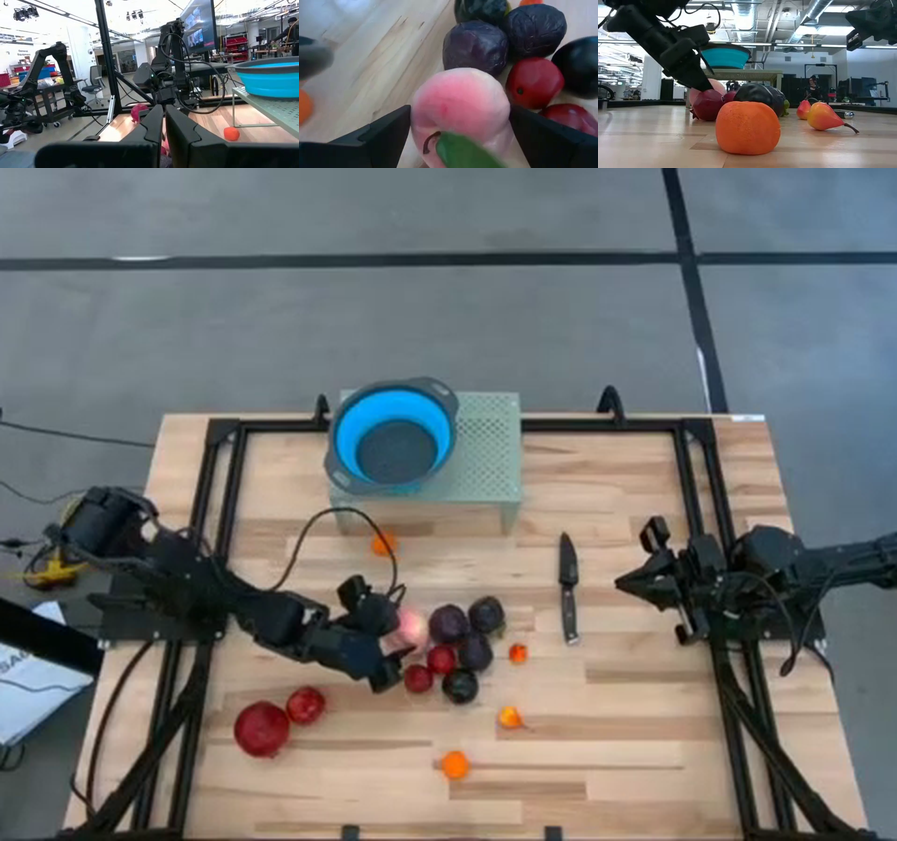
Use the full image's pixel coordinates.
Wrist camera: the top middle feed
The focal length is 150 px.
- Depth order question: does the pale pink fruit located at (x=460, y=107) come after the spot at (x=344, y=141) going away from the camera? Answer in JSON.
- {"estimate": true}
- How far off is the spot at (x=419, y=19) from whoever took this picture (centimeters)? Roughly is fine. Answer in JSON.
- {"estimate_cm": 22}
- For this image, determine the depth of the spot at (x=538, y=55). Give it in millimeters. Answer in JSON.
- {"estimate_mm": 151}
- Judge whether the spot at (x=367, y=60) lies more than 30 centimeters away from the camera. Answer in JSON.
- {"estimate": false}
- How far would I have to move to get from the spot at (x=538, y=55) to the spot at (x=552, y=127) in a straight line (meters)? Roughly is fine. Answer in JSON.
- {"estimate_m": 0.10}
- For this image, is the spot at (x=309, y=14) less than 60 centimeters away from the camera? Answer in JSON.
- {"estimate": true}
